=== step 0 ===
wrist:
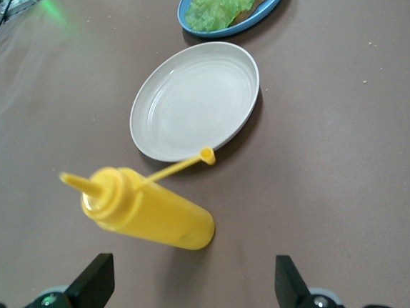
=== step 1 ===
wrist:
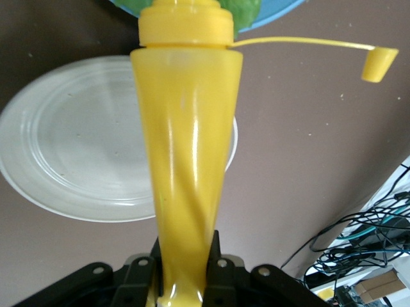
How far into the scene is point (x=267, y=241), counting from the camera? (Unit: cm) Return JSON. {"result_cm": 56.1}
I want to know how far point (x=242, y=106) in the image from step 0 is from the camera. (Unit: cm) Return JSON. {"result_cm": 36.0}
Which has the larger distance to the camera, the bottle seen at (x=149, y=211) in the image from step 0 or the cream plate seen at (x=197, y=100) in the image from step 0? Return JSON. {"result": "cream plate"}
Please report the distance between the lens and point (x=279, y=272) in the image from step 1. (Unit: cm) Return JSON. {"result_cm": 10.9}
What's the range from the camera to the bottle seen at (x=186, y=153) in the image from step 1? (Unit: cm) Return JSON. {"result_cm": 9.1}
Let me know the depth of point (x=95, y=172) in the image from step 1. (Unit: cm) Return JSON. {"result_cm": 24.8}
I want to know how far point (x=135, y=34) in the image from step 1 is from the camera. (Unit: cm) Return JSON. {"result_cm": 17.0}
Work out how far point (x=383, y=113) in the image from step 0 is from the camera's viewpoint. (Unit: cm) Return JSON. {"result_cm": 28.6}
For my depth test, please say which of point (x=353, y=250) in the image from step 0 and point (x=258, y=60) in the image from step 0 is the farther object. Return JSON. {"result": "point (x=258, y=60) in the image from step 0"}
